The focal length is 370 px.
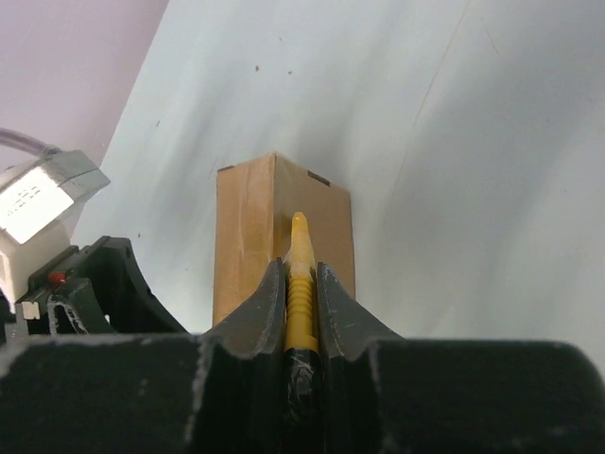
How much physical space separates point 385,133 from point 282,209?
115 mm

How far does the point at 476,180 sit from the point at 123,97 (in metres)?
0.545

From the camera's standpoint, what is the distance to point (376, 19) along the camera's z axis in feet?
0.980

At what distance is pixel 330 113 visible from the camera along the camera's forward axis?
31.0 cm

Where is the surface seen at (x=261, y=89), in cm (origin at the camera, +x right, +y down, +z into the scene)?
(-4.5, -13.9, 36.6)

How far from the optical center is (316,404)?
0.086m

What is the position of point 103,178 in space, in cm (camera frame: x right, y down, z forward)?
(-11.1, -2.8, 20.0)

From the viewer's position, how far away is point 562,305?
196 mm

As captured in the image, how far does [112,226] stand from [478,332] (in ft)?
1.508

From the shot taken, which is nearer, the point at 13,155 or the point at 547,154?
the point at 547,154

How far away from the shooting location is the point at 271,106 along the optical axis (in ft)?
1.156

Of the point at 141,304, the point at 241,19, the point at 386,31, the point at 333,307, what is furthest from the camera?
the point at 241,19

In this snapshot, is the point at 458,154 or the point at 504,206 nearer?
the point at 504,206

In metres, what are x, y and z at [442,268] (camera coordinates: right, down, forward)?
(0.087, 0.025, 0.236)

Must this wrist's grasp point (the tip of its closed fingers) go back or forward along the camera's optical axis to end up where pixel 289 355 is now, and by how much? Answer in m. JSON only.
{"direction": "back", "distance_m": 0.055}

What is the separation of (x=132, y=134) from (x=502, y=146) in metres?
0.461

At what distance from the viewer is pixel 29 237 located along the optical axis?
0.173 metres

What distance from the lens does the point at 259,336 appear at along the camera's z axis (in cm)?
7.8

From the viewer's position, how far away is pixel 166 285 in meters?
0.402

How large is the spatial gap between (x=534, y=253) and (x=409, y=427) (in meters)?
0.215

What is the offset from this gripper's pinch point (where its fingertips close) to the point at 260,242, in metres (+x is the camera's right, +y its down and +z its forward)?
(-0.025, -0.010, 0.056)

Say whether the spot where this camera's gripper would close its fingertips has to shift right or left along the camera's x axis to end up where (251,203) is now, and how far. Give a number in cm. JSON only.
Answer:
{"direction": "left", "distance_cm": 3.0}

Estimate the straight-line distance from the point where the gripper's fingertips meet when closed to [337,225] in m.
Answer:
0.115

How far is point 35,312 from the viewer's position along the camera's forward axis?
0.573 feet

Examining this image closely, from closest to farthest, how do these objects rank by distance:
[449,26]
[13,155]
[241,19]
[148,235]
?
[449,26] < [241,19] < [148,235] < [13,155]

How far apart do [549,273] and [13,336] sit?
279mm
